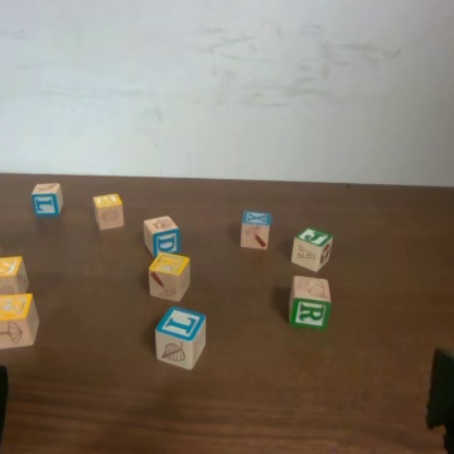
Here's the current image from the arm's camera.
Query: After releasing the green-faced cube at (309, 298), which way in the camera image should the wrist move to get to the wooden cube at (180, 327), left or right?
Result: left
Query: Suppose the camera faces due south. Is the green-faced cube at (309, 298) on the east or west side of the wooden cube at (180, 327)?
Result: west
